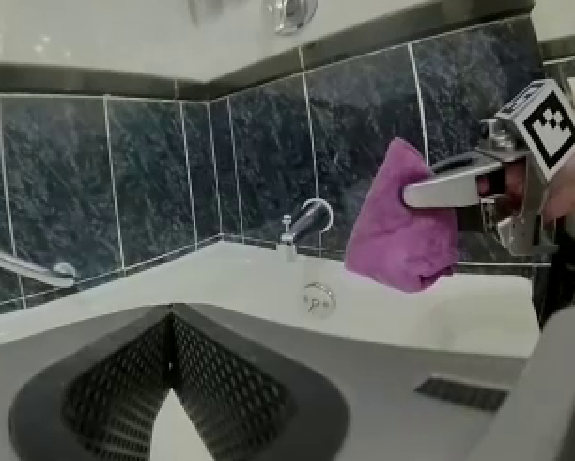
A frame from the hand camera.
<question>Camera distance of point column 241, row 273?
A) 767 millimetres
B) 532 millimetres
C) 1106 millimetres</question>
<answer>A)</answer>
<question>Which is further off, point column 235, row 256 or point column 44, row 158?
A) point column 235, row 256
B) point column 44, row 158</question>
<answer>A)</answer>
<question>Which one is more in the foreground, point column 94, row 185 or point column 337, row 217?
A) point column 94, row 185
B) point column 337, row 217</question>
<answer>A)</answer>
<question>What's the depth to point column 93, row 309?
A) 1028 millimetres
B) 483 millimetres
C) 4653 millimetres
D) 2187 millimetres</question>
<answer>B)</answer>
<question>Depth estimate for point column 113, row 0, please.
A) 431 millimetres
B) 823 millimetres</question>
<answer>A)</answer>
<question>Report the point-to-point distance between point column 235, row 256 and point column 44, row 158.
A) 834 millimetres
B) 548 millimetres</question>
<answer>B)</answer>
